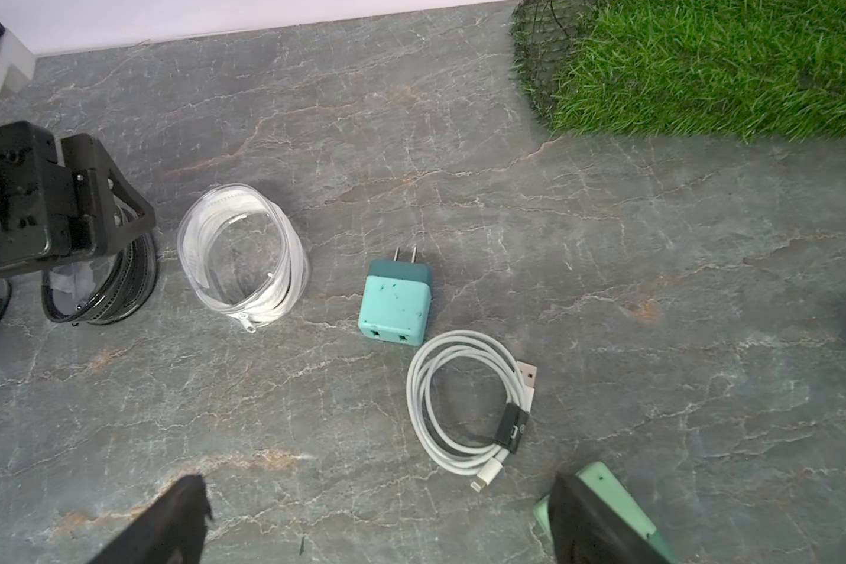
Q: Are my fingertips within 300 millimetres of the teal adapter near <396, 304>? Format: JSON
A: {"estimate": true}
